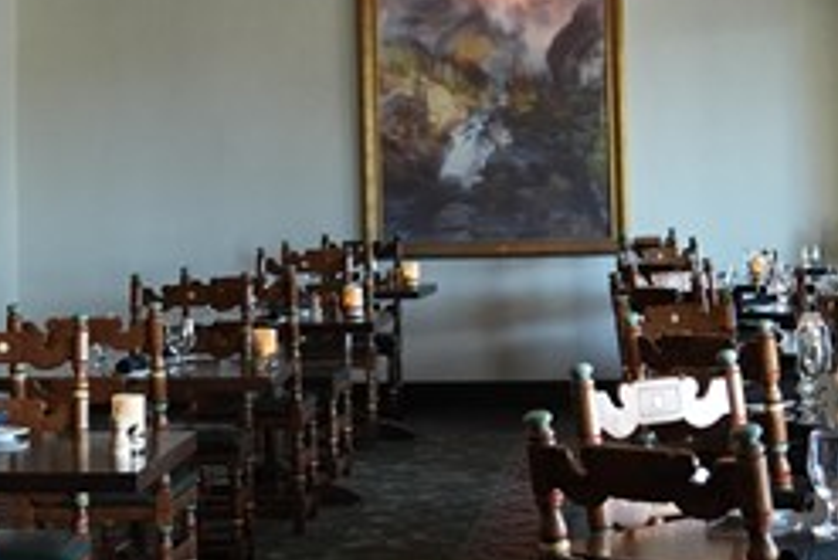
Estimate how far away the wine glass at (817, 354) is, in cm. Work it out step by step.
Edges: (810, 309), (818, 399)
Actual size ~ 23.5 cm
Apparent size = sqrt((818 - 810)**2 + (399 - 309)**2) = 90 px
Focal length ~ 2240 px
Distance from the camera = focal length * actual size / apparent size = 2240 * 23.5 / 90 = 584.9 cm
